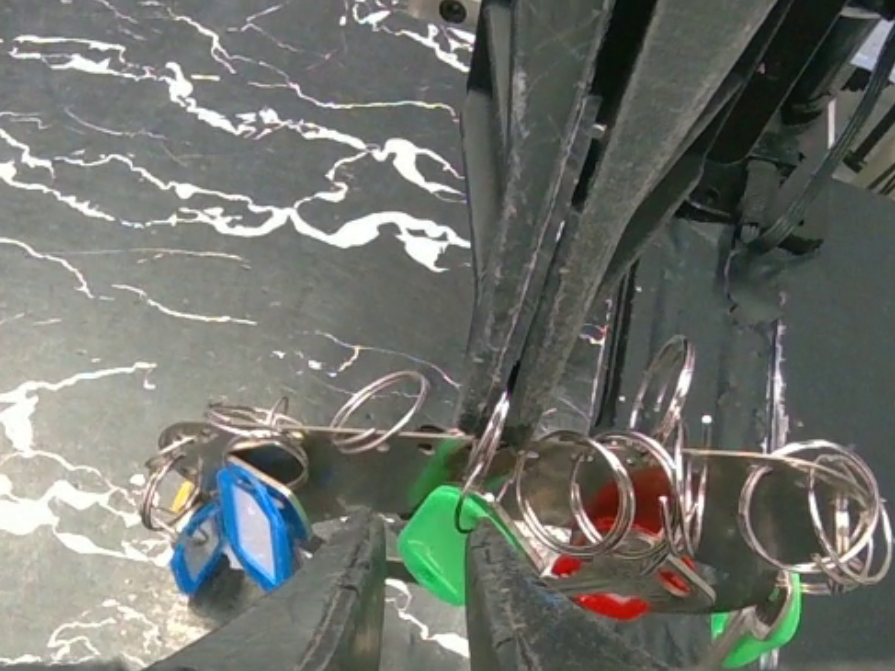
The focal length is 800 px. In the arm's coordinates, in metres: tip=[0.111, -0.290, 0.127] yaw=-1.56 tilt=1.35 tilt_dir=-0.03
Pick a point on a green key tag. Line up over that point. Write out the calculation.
Green key tag: at (434, 545)
Spot straight below the gripper: (421, 528)
Offset right in the image ≈ 0.003 m
Offset up in the image ≈ -0.003 m
Image right, in the arm's axes = (cos(yaw), sin(yaw)) = (cos(-1.56), sin(-1.56)) = (0.011, -1.000)
Image up, in the arm's axes = (-sin(yaw), cos(yaw)) = (1.000, 0.011)
Move = offset right * image right + offset up * image up = 0.003 * (0.011, -1.000) + (-0.003) * (1.000, 0.011) = (-0.003, -0.003) m
New position = tip + move = (0.111, -0.290) + (-0.003, -0.003) = (0.108, -0.293) m
Distance to move = sqrt((-0.003)^2 + (-0.003)^2) = 0.004 m
Lined up to begin with (within 0.02 m)? 0.004 < 0.02, so yes
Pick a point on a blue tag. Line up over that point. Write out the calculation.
Blue tag: at (197, 550)
Spot straight below the gripper: (421, 528)
Offset right in the image ≈ -0.053 m
Offset up in the image ≈ 0.025 m, ignoring height (the point only appears below the landing spot because of the viewpoint)
Image right, in the arm's axes = (cos(yaw), sin(yaw)) = (cos(-1.56), sin(-1.56)) = (0.011, -1.000)
Image up, in the arm's axes = (-sin(yaw), cos(yaw)) = (1.000, 0.011)
Move = offset right * image right + offset up * image up = -0.053 * (0.011, -1.000) + 0.025 * (1.000, 0.011) = (0.024, 0.053) m
New position = tip + move = (0.111, -0.290) + (0.024, 0.053) = (0.135, -0.237) m
Distance to move = sqrt(0.024^2 + 0.053^2) = 0.058 m
Lined up to begin with (within 0.02 m)? 0.058 >= 0.02, so no
